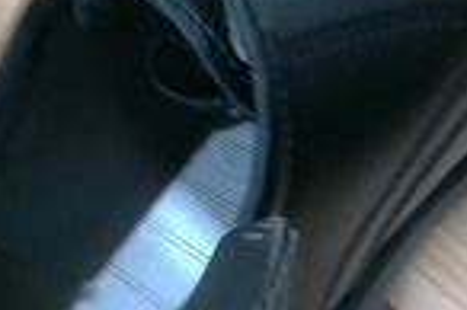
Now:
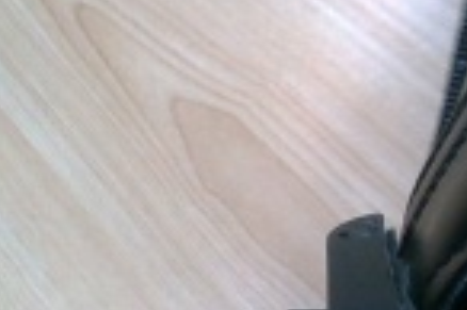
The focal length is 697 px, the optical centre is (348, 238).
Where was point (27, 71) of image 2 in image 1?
out of view
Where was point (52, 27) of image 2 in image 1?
out of view
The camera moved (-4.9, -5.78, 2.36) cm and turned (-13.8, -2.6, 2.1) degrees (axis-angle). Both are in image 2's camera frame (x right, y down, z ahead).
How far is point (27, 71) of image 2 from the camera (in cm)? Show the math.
Match in image 1: out of view, so can't triangulate
Estimated depth: about 25.1 cm
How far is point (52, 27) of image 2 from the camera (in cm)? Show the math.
Match in image 1: out of view, so can't triangulate
Estimated depth: about 25.0 cm
